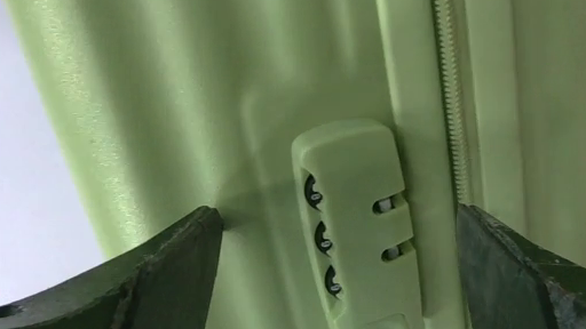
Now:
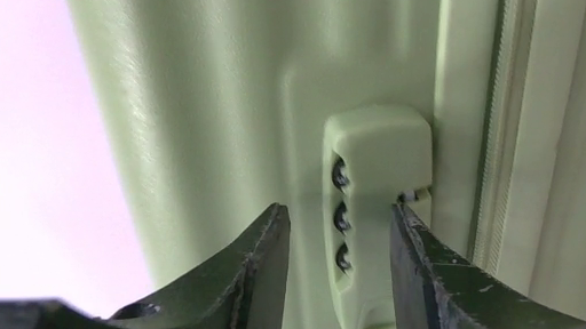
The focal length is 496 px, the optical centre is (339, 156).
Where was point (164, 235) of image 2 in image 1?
hidden
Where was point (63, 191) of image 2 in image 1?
[47, 263]
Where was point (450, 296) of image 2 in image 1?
on the gripper
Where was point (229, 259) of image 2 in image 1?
on the gripper
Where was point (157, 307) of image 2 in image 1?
on the gripper
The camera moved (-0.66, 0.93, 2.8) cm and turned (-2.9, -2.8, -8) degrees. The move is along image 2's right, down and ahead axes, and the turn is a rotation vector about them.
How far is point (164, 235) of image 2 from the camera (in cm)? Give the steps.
Match in image 1: hidden, so can't triangulate
Estimated depth ≈ 15.8 cm
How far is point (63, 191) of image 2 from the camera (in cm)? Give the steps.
Match in image 1: (47, 263)
Lens distortion: small
With the camera's turn undone = (47, 263) rotated by (2.9, 2.8, 8) degrees = (71, 196)
Shift in x = 71 − 63 = 8 px, too small to triangulate
Estimated depth ≈ 56.2 cm
